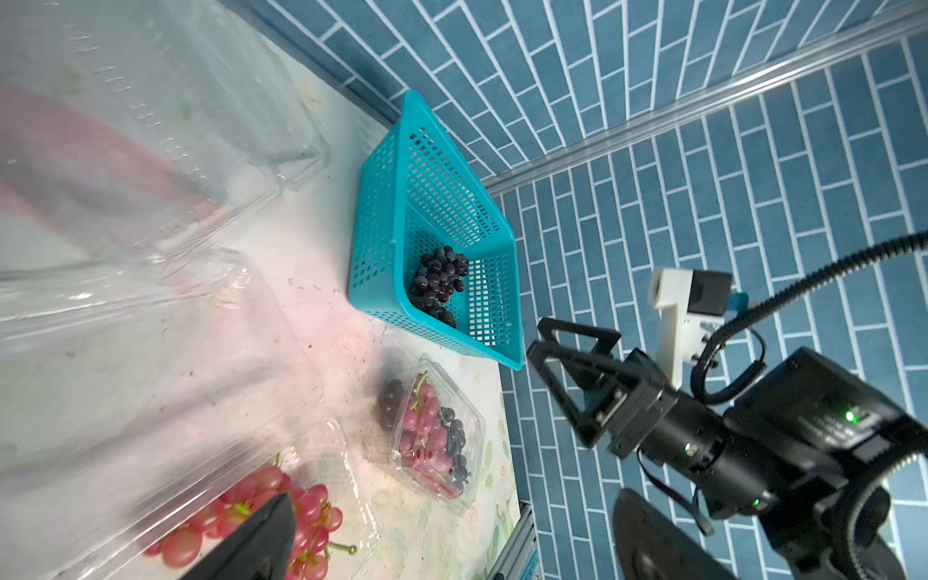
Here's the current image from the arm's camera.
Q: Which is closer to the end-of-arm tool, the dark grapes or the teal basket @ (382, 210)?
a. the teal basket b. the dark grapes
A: a
